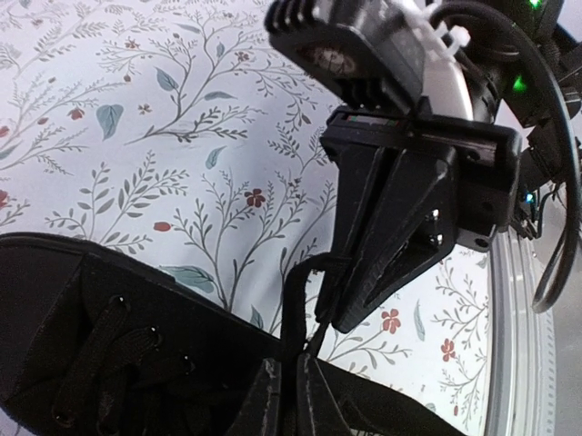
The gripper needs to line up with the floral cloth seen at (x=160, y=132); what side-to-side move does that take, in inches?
3.4 in to the left
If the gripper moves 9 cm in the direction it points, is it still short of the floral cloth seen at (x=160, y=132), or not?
yes
